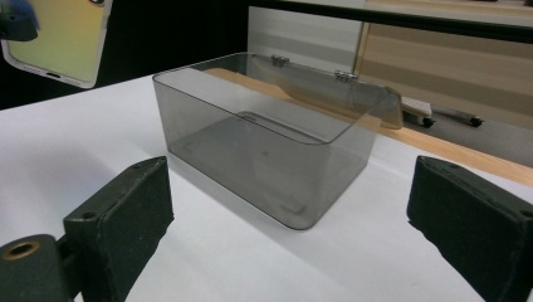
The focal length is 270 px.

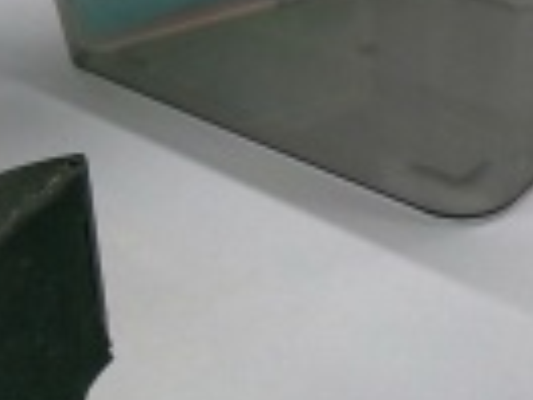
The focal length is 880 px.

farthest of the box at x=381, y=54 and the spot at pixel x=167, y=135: the spot at pixel x=167, y=135
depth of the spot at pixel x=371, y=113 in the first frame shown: 26 cm
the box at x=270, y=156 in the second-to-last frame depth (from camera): 23 cm
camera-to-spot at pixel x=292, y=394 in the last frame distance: 22 cm
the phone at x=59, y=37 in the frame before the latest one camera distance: 24 cm
